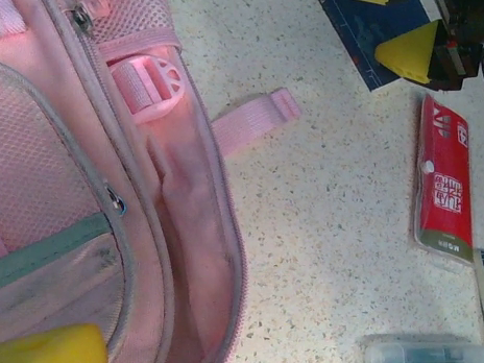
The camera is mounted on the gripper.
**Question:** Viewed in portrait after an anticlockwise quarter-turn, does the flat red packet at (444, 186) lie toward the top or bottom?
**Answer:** top

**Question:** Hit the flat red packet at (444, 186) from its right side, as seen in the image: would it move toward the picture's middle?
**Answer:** yes

